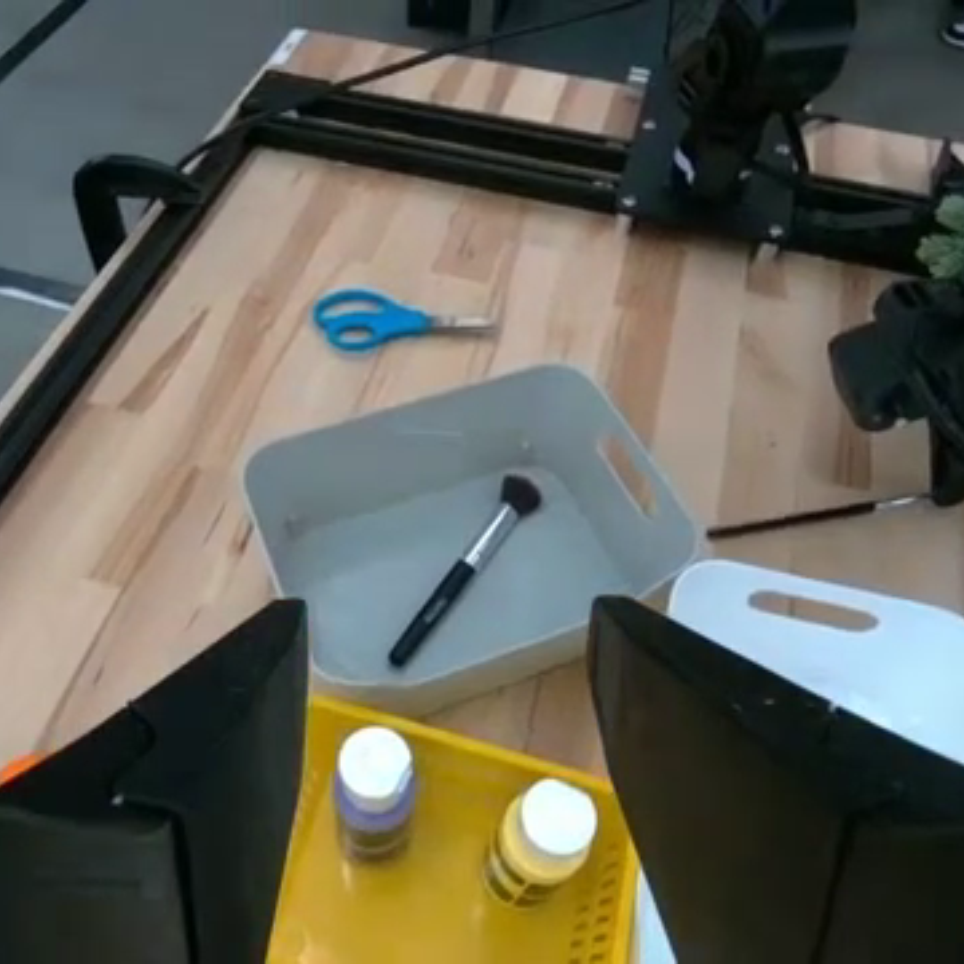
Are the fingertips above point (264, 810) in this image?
Yes.
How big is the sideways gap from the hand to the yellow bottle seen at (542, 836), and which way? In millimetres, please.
45 mm right, more or less.
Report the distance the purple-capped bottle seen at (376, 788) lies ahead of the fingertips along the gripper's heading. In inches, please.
About 6.4 in.
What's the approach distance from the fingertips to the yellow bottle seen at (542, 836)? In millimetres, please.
The yellow bottle seen at (542, 836): 149 mm.
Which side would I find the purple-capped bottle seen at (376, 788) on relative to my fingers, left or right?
It's left for the purple-capped bottle seen at (376, 788).
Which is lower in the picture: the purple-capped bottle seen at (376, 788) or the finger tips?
In the picture, the purple-capped bottle seen at (376, 788) appears lower than the finger tips.
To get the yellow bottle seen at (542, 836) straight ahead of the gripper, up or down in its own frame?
It's down in the gripper's frame.
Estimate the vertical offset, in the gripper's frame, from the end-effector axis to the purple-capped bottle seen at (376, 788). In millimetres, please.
Shift 154 mm down.
